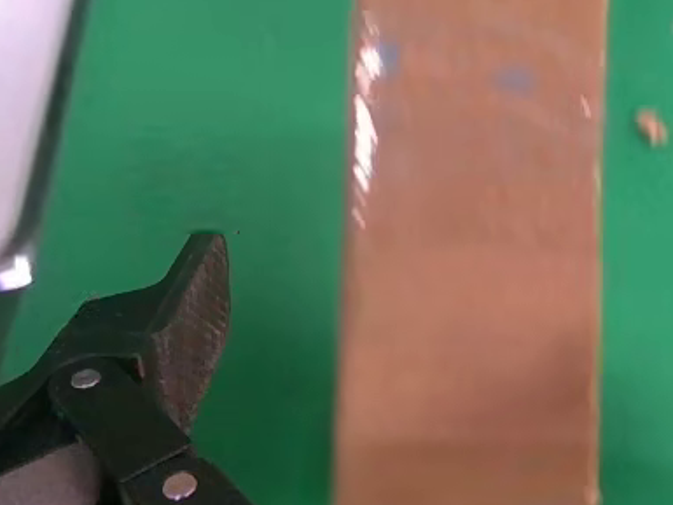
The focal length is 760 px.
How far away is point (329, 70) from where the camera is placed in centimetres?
44.5

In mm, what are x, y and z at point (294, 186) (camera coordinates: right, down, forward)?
(-23, -38, 442)

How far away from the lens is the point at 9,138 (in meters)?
0.474

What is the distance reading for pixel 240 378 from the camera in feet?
1.443

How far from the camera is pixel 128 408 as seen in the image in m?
0.099

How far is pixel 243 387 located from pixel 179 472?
1.171ft

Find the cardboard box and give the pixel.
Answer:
(476, 242)

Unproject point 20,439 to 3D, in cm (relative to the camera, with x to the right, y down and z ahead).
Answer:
(-3.9, 2.3, 10.1)

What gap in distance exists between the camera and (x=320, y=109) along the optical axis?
0.445m

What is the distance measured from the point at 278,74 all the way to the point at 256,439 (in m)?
0.209

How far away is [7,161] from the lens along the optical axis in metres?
0.474

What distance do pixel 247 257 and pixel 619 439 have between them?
0.758ft

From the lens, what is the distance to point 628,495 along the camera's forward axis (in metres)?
0.409

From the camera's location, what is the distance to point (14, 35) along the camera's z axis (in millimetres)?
477

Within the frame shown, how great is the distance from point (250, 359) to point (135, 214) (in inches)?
4.20
